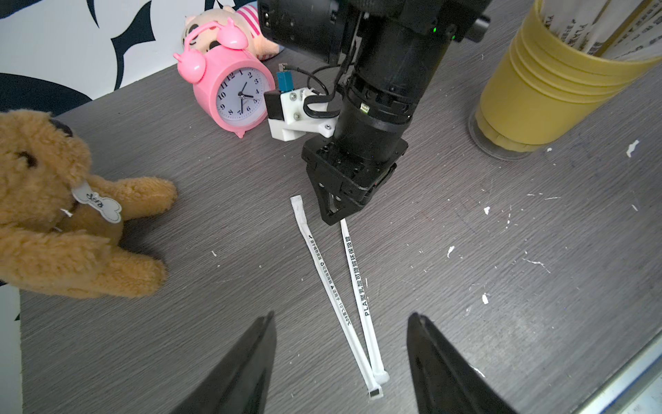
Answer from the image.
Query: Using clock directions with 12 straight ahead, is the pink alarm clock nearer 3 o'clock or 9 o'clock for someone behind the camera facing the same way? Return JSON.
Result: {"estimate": "9 o'clock"}
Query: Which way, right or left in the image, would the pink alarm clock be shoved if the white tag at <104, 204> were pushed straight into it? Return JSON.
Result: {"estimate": "right"}
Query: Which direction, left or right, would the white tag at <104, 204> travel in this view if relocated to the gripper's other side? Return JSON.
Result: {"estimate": "right"}
